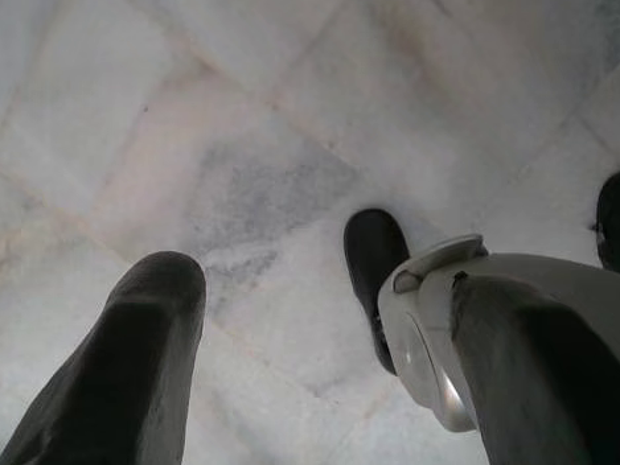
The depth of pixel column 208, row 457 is 66.5cm.
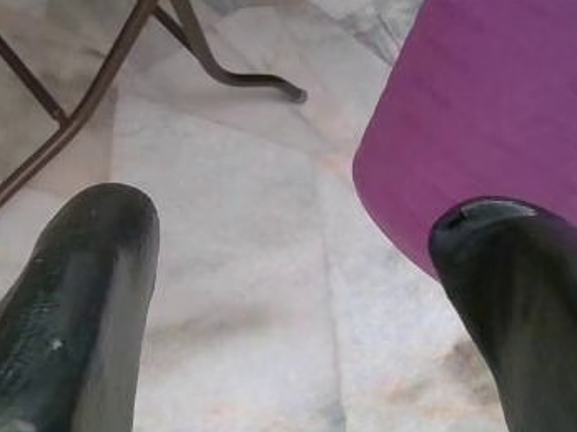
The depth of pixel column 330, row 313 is 93.5cm.
